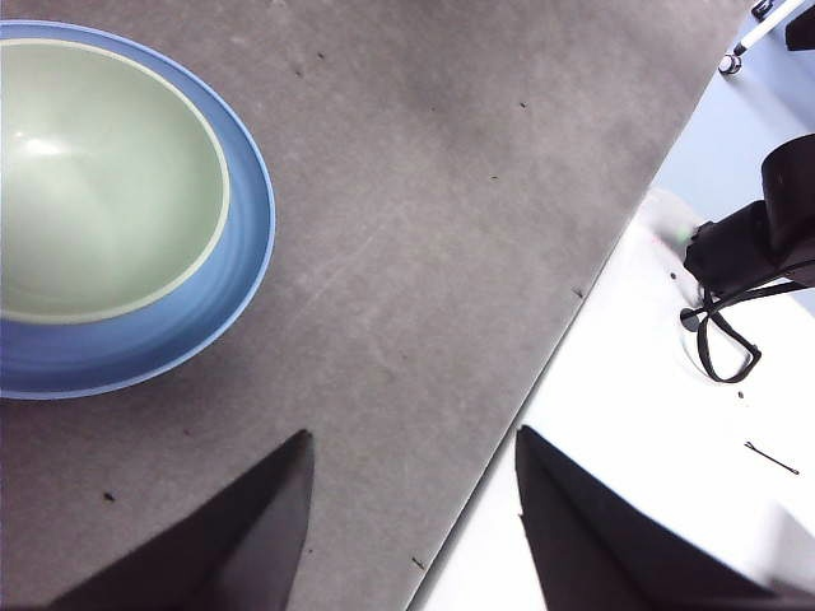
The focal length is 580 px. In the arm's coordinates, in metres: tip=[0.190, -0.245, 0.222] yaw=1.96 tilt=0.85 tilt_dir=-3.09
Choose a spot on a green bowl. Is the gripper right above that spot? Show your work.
Green bowl: at (115, 196)
Going straight down, the gripper lands at: (281, 520)
Gap right in the picture ≈ -0.099 m
Gap up in the picture ≈ 0.142 m
Picture right, in the arm's axes = (cos(yaw), sin(yaw)) = (cos(1.96), sin(1.96)) = (-0.379, 0.925)
Picture up, in the arm's axes = (-sin(yaw), cos(yaw)) = (-0.925, -0.379)
Move = gap right × picture right + gap up × picture up = -0.099 × (-0.379, 0.925) + 0.142 × (-0.925, -0.379) = (-0.094, -0.145) m
Target = tip + move = (0.190, -0.245) + (-0.094, -0.145) = (0.096, -0.390) m
Distance to move = √((-0.094)² + (-0.145)²) = 0.173 m
Lined up (within 0.02 m)? 0.173 ≥ 0.02, so no
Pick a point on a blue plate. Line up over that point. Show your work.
Blue plate: at (49, 362)
Going straight down, the gripper lands at: (281, 520)
Gap right in the picture ≈ -0.107 m
Gap up in the picture ≈ 0.056 m
Picture right, in the arm's axes = (cos(yaw), sin(yaw)) = (cos(1.96), sin(1.96)) = (-0.379, 0.925)
Picture up, in the arm's axes = (-sin(yaw), cos(yaw)) = (-0.925, -0.379)
Move = gap right × picture right + gap up × picture up = -0.107 × (-0.379, 0.925) + 0.056 × (-0.925, -0.379) = (-0.011, -0.120) m
Target = tip + move = (0.190, -0.245) + (-0.011, -0.120) = (0.179, -0.365) m
Distance to move = √((-0.011)² + (-0.120)²) = 0.121 m
Lined up before the move (within 0.02 m)? 0.121 ≥ 0.02, so no
